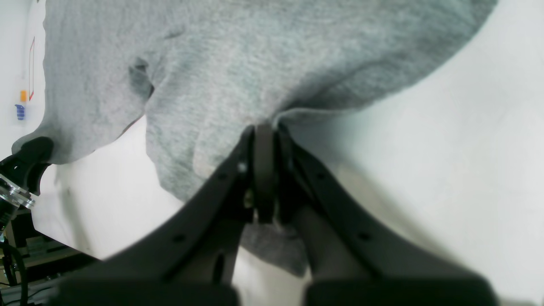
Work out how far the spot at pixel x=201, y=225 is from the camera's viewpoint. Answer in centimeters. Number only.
6.2
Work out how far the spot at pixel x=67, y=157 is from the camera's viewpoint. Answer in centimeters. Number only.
35.5
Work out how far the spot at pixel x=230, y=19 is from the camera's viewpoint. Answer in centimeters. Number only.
12.9
